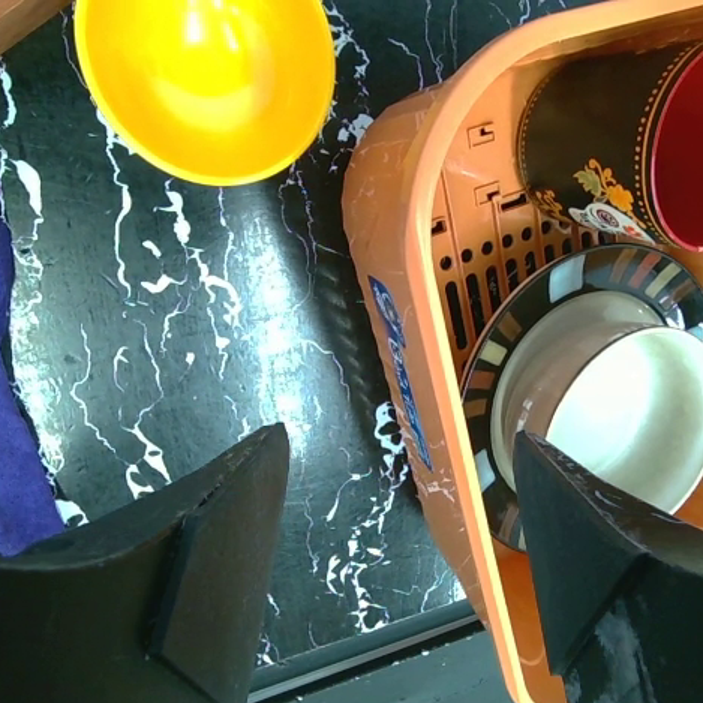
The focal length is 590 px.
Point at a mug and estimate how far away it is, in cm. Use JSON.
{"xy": [687, 113], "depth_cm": 32.7}
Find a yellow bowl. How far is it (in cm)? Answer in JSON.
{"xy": [215, 89], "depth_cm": 29.2}
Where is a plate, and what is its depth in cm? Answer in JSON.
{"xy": [637, 270], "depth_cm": 37.9}
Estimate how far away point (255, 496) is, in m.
0.12
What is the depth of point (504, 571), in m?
0.44
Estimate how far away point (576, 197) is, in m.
0.34
